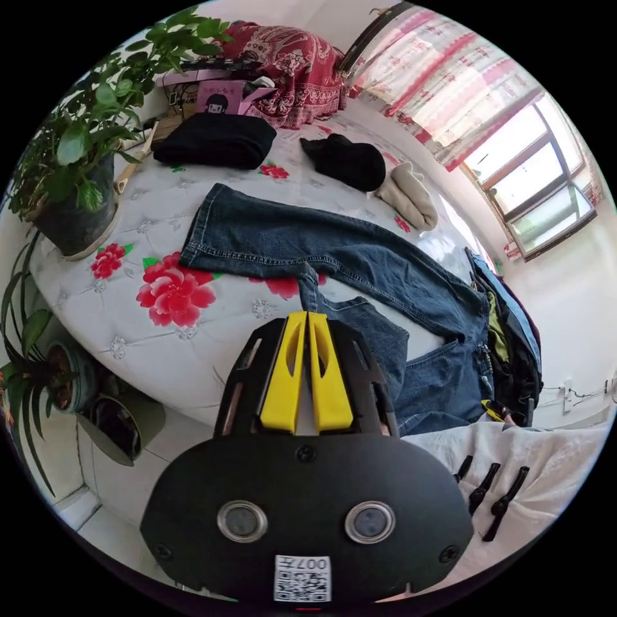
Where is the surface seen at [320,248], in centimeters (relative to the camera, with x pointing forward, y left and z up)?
(35.1, -2.0, 13.0)

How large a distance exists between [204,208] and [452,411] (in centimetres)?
74.4

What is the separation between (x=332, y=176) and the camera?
19.24 inches

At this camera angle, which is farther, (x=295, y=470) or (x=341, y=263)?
(x=341, y=263)

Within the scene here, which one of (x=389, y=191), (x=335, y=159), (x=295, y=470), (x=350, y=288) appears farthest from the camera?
(x=389, y=191)

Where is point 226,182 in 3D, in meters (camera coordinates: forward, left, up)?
(0.327, 0.194, 0.300)

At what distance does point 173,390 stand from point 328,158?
67.9 centimetres

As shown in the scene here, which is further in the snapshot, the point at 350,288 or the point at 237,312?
the point at 350,288

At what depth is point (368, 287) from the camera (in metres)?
0.37

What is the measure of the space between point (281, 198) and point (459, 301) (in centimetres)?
68.4

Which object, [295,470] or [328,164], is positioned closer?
[295,470]

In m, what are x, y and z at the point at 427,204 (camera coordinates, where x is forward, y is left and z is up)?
(0.530, -0.445, 0.415)

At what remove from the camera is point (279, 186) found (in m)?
0.39

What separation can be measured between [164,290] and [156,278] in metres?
0.03

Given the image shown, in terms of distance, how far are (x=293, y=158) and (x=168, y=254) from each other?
0.49 metres

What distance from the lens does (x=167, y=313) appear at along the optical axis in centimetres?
21.3

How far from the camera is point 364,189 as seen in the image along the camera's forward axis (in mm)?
526

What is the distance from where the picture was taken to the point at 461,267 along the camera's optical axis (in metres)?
0.74

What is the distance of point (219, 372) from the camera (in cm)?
21.9

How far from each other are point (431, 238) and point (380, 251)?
479mm

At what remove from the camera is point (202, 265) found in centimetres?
25.5

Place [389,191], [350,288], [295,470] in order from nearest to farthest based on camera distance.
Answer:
[295,470], [350,288], [389,191]

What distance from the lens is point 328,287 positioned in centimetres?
33.9
